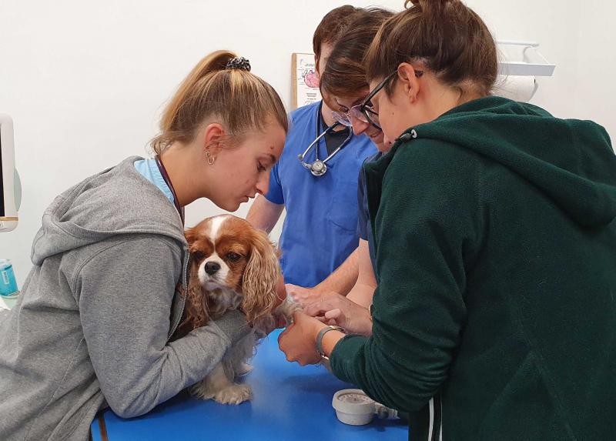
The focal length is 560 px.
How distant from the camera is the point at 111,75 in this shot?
2.82 m

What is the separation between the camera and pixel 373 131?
1.55 metres

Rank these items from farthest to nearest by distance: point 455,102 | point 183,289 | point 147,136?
point 147,136 → point 183,289 → point 455,102

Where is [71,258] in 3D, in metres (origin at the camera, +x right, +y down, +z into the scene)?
(-0.46, 0.07, 1.09)

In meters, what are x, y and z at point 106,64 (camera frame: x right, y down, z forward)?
(-1.01, -0.78, 2.81)

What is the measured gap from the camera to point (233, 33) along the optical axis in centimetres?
299

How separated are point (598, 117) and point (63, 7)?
9.65ft

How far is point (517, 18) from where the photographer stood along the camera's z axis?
3418 millimetres

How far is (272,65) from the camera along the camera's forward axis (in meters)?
3.07

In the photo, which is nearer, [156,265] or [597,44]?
[156,265]

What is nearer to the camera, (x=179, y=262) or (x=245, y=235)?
(x=179, y=262)

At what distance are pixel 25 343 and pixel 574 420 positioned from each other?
985 mm

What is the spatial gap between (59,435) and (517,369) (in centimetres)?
88

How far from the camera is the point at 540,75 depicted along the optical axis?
120 inches

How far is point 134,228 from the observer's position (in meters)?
1.07

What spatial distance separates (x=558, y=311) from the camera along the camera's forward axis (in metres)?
0.78

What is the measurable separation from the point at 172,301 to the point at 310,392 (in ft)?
1.30

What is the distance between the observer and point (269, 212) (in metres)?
2.36

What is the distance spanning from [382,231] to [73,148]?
238 centimetres

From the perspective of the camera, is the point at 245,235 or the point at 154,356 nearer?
the point at 154,356

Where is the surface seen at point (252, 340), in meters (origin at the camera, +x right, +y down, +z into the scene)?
(-0.14, 0.31, 1.44)

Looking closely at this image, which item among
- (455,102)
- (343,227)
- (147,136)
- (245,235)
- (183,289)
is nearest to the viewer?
(455,102)

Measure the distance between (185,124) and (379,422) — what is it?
2.70 feet
